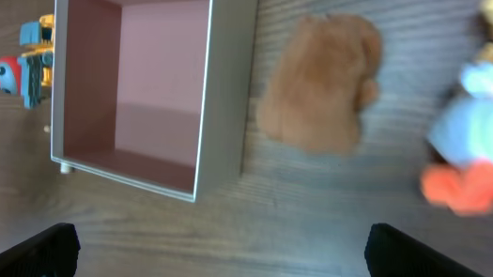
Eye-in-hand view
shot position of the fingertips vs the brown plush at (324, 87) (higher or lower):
lower
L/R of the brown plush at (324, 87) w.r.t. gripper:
right
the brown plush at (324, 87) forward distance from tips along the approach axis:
5.0 in
